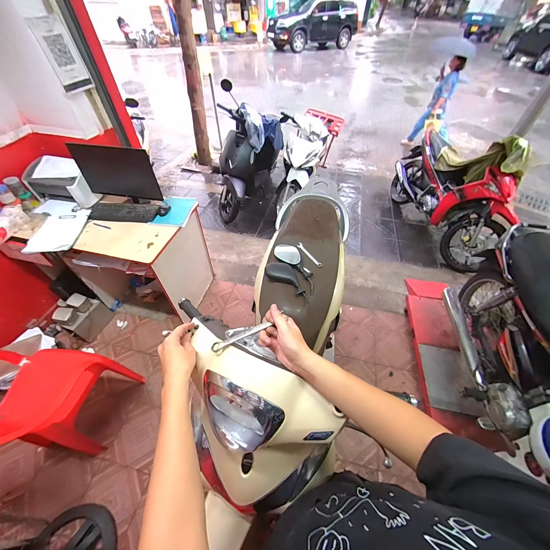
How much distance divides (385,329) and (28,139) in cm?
257.8

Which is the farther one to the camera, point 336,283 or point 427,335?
point 427,335

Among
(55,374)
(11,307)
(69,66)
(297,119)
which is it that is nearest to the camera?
(55,374)

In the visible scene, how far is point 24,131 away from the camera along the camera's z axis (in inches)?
54.99

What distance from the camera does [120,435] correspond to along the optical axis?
1378 mm

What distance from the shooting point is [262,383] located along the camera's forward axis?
0.681 m

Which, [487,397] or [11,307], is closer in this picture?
[487,397]

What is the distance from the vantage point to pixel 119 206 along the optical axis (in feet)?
4.825

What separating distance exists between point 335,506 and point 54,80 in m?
1.997

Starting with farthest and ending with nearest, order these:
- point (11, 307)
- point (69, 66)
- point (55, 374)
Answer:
point (11, 307)
point (69, 66)
point (55, 374)

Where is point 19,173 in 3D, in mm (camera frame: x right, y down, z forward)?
(-1473, -585, 1386)

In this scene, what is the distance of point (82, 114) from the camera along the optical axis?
53.78 inches

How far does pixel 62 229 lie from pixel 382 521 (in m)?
1.735

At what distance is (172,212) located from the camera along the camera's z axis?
4.716ft

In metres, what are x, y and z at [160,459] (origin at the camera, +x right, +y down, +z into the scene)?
(-0.172, 0.278, 0.362)

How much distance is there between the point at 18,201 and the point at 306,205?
1.621 metres

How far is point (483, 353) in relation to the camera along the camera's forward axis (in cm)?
130.4

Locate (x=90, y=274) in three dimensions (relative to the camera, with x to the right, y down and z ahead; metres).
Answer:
(-1.283, -0.007, 1.671)

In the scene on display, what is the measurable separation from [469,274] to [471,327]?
1067 millimetres

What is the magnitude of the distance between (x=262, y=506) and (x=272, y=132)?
2.782 m

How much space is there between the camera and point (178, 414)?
40.9 centimetres

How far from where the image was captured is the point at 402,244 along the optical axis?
8.400ft

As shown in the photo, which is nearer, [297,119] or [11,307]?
[11,307]
